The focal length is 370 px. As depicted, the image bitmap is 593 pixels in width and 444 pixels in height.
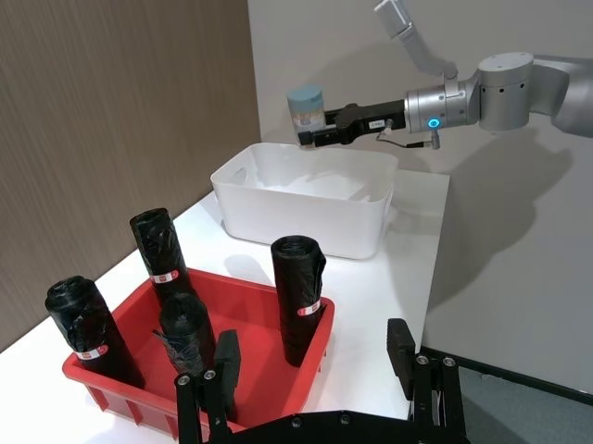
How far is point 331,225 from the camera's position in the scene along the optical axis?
0.561 metres

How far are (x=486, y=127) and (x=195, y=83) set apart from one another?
0.532m

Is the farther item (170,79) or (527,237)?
(527,237)

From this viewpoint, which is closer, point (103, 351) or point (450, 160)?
point (103, 351)

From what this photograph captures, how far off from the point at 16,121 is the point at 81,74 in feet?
0.364

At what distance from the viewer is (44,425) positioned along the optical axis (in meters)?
0.384

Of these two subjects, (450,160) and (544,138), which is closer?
(544,138)

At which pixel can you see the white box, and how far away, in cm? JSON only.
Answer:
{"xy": [306, 211], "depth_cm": 56.1}

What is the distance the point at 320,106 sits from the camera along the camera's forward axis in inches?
20.25

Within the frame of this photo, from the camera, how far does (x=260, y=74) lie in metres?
0.903

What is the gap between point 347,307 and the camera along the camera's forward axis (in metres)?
0.507

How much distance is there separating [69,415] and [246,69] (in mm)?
753

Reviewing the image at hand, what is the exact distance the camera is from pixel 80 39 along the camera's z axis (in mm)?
489

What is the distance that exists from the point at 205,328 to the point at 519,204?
32.64 inches

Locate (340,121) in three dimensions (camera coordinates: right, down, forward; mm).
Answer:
(59, -134, 510)

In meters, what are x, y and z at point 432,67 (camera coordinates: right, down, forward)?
(0.164, -0.184, 0.443)

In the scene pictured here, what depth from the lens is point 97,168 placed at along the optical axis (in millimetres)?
552

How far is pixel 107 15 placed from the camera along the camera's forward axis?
51.9cm
